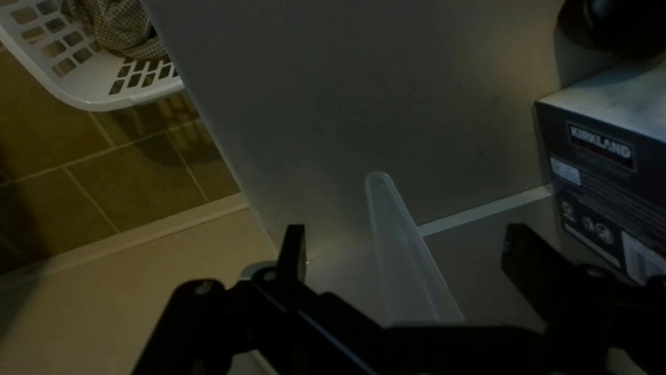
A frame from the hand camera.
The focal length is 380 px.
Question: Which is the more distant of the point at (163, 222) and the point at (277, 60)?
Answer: That would be the point at (163, 222).

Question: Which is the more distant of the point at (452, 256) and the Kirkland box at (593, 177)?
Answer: That would be the point at (452, 256).

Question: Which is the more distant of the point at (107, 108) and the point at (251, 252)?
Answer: That would be the point at (251, 252).

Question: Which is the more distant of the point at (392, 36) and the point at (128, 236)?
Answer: That would be the point at (128, 236).

